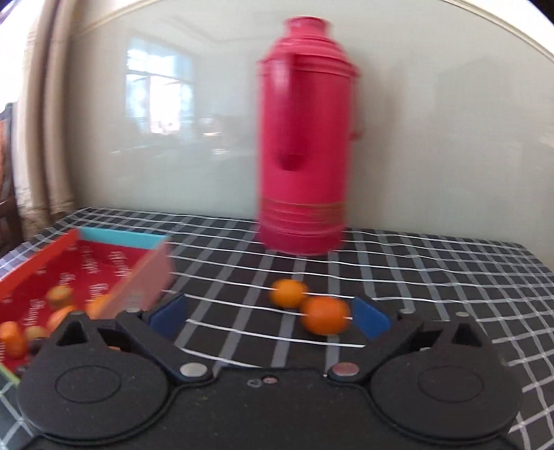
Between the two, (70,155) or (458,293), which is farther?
(70,155)

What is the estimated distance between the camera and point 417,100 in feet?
1.218

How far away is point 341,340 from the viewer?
0.718ft

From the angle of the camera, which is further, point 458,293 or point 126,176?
point 126,176

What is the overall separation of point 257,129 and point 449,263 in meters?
0.411

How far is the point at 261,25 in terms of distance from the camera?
372 mm

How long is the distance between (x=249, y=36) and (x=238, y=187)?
12.20 inches

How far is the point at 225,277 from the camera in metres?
0.315

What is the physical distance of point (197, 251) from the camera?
1.219 ft

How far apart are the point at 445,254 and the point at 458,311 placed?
0.158 m

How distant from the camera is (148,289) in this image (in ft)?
0.788

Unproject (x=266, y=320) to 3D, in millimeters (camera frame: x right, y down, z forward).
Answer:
(-4, 85, 246)

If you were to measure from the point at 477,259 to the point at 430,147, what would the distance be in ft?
0.736

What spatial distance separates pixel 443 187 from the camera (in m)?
0.419

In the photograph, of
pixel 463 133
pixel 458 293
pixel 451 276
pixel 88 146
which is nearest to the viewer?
pixel 458 293

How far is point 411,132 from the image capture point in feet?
1.303

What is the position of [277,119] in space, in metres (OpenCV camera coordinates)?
(0.008, -0.134, 0.279)

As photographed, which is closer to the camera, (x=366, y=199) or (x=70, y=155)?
(x=366, y=199)

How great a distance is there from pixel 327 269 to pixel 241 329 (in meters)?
0.149

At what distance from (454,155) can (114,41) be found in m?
0.818

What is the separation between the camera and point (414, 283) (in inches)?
11.70

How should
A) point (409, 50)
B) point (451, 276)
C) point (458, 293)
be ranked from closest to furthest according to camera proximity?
point (458, 293) → point (451, 276) → point (409, 50)

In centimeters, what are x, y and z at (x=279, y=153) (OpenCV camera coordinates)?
(1.1, -9.8, 30.0)
